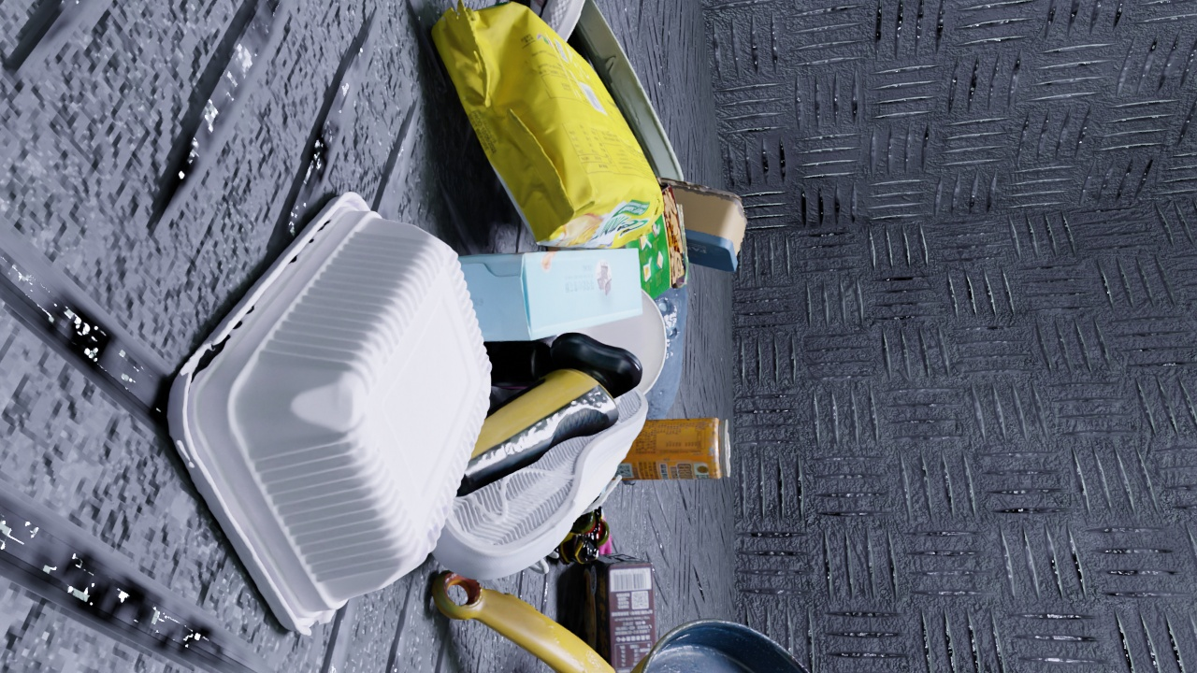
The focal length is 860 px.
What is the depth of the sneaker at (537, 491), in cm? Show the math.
Edge pixels: (432, 553), (645, 420)
Physical size across the line of sight ≈ 16.7 cm
Apparent size = sqrt((645 - 432)^2 + (553 - 420)^2) = 251 px
Depth = focal length * physical size / apparent size = 860 * 16.7 / 251 = 57.2 cm
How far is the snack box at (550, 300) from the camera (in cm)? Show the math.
Edge pixels: (471, 299), (643, 291)
Physical size across the line of sight ≈ 11.2 cm
Apparent size = sqrt((643 - 471)^2 + (299 - 291)^2) = 172 px
Depth = focal length * physical size / apparent size = 860 * 11.2 / 172 = 56.0 cm
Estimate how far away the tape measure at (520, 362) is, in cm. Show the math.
Edge pixels: (489, 361), (550, 361)
Physical size across the line of sight ≈ 4.1 cm
Apparent size = 550 - 489 = 61 px
Depth = focal length * physical size / apparent size = 860 * 4.1 / 61 = 57.8 cm
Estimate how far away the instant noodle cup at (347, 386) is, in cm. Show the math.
Edge pixels: (459, 263), (221, 529)
Physical size across the line of sight ≈ 15.9 cm
Apparent size = sqrt((459 - 221)^2 + (529 - 263)^2) = 357 px
Depth = focal length * physical size / apparent size = 860 * 15.9 / 357 = 38.3 cm
